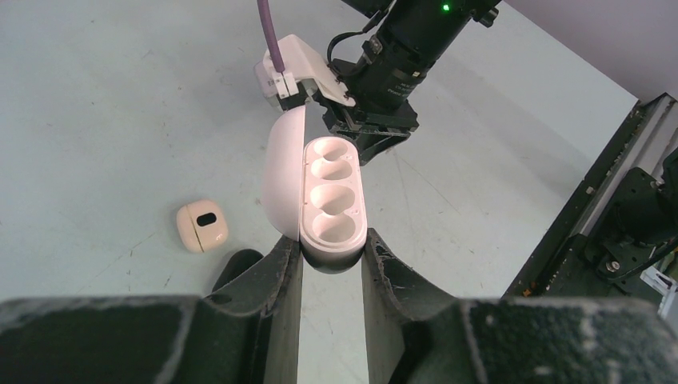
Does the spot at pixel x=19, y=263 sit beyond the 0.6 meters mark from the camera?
No

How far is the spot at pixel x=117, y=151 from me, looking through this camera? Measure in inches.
15.1 inches

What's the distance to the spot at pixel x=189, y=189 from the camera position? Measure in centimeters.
38.1 centimeters

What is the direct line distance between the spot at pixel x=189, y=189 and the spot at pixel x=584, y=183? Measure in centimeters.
52.9 centimeters

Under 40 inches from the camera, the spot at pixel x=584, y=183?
Yes

